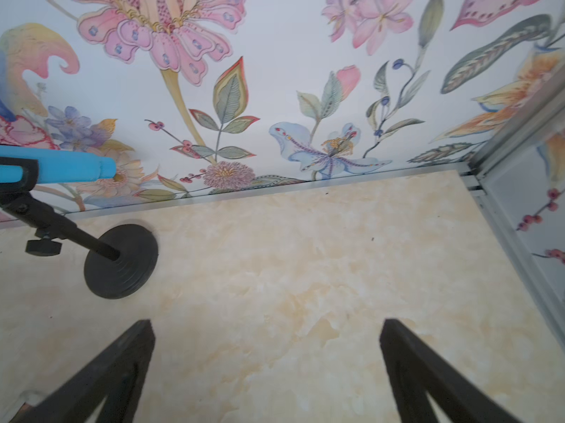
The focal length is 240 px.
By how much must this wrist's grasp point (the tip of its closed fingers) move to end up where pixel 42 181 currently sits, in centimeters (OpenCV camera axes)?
(-22.1, -7.4, 11.1)

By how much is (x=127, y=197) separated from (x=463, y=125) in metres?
0.568

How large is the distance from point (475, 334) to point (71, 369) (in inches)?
20.92

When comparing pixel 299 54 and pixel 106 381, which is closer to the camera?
pixel 106 381

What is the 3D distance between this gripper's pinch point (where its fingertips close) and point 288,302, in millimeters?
258

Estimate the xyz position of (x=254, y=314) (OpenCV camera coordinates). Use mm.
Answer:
(-41, 135, 337)

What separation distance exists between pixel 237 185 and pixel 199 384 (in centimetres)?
28.2

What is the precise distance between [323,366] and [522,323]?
0.866ft

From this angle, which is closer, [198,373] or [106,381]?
[106,381]

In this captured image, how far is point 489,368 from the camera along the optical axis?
0.312m

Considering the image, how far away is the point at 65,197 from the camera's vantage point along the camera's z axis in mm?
382

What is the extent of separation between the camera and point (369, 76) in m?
0.289

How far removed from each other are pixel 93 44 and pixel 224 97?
0.132 metres

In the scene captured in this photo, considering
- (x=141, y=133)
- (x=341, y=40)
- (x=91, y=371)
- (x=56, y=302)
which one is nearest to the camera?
(x=91, y=371)

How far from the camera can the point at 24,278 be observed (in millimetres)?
355

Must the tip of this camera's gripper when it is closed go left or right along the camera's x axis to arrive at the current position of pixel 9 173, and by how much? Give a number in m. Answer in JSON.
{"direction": "left", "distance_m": 0.224}

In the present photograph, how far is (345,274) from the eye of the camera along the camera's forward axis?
14.21 inches

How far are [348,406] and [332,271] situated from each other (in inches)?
5.84

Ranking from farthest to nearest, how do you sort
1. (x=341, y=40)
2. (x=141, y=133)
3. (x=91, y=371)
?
(x=141, y=133) → (x=341, y=40) → (x=91, y=371)

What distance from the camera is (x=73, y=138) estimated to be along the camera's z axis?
290mm

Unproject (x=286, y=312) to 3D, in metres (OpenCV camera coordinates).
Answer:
(0.004, 0.131, 0.338)

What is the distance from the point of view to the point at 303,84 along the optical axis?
28.2cm

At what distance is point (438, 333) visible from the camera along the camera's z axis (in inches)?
12.88

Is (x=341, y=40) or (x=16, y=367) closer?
(x=341, y=40)

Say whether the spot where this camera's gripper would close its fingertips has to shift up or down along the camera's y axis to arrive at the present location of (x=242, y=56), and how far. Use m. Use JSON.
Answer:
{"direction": "up", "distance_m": 0.201}

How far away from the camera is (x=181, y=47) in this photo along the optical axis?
227 mm

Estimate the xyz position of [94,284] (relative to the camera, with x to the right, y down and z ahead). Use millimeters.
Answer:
(-283, 102, 339)
